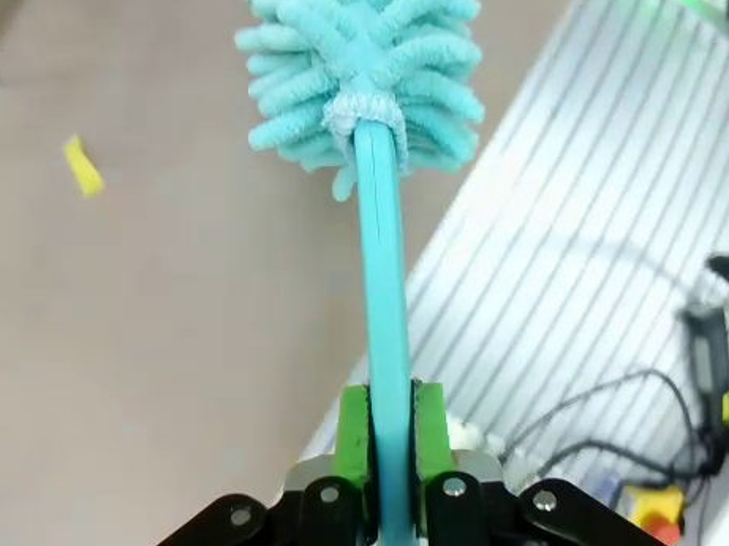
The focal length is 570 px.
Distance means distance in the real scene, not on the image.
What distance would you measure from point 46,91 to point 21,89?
1.02 inches

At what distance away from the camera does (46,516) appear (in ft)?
1.44

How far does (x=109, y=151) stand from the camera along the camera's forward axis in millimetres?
418

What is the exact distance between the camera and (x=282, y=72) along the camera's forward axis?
5.55 inches

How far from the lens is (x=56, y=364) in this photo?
428 mm

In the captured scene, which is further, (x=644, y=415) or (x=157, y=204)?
(x=644, y=415)

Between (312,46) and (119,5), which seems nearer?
(312,46)

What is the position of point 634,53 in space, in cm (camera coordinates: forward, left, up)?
(59.7, -32.3, 25.9)

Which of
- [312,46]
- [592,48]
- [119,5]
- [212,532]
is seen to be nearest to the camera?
[212,532]

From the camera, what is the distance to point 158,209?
1.398ft

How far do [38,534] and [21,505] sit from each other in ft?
0.11

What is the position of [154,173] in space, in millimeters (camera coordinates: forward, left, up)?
(423, 164, 77)

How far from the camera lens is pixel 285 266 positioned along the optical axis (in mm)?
440

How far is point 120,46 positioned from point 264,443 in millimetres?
345

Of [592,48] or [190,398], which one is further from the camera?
[592,48]

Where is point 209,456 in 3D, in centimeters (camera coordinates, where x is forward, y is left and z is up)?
(44.8, 12.8, -15.3)

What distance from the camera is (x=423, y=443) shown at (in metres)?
0.12

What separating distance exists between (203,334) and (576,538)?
387 mm

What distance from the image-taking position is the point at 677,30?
599mm

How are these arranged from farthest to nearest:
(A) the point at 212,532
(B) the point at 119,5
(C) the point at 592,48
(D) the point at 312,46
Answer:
(C) the point at 592,48
(B) the point at 119,5
(D) the point at 312,46
(A) the point at 212,532

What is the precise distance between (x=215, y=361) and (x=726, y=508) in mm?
601

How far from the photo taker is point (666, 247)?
61.7 centimetres
